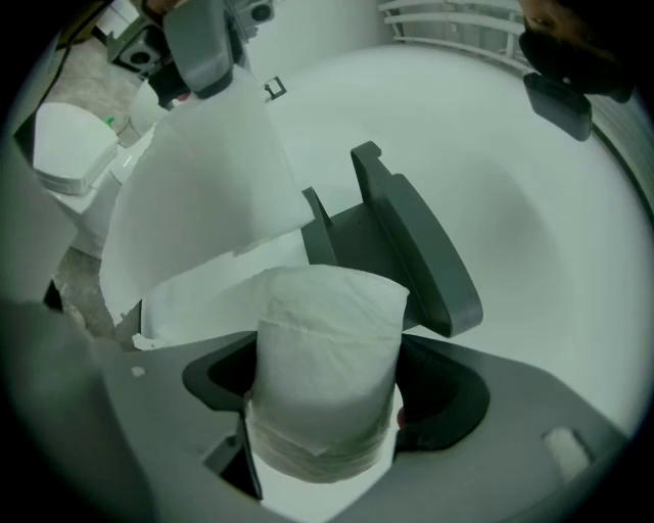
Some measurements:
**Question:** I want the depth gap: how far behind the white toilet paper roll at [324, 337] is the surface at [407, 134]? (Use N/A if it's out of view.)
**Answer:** 0.164 meters

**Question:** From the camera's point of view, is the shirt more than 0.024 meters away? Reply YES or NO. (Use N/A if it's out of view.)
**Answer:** N/A

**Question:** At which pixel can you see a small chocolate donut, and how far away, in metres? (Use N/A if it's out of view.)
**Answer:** N/A

